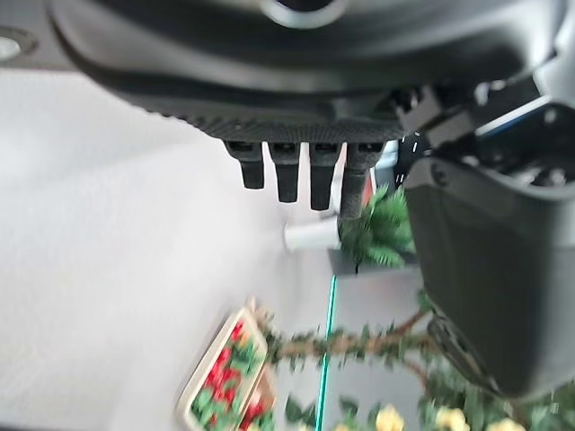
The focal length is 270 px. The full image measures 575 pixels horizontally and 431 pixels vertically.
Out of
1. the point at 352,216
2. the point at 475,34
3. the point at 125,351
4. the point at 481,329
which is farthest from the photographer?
the point at 125,351

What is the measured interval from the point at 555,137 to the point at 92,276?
0.876 metres

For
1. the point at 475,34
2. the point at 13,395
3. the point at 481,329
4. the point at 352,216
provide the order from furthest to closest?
the point at 13,395 → the point at 352,216 → the point at 481,329 → the point at 475,34

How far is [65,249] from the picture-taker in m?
0.646

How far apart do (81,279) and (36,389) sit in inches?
9.32

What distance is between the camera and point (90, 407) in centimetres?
64.1

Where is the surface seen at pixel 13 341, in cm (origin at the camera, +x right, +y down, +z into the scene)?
(-55.8, 23.0, 52.3)

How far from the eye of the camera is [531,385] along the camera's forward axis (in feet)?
0.210

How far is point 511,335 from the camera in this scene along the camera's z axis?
0.208ft

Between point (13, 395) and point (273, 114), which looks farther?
point (13, 395)

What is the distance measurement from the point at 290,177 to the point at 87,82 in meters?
0.909

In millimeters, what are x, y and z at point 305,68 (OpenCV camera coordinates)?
(1, -27, 47)

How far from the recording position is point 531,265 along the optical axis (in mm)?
54

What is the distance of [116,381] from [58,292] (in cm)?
28.0

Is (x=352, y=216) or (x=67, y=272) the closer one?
(x=352, y=216)

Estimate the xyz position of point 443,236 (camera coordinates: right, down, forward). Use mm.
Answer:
(36, 3, 68)

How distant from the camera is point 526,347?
0.062 meters

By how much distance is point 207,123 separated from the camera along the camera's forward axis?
0.069 meters

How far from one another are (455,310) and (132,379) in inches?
36.88

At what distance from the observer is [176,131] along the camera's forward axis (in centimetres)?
109.3

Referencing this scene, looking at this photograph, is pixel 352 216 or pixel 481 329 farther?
pixel 352 216

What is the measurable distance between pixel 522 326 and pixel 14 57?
71.6 centimetres

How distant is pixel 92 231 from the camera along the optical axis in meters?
0.714
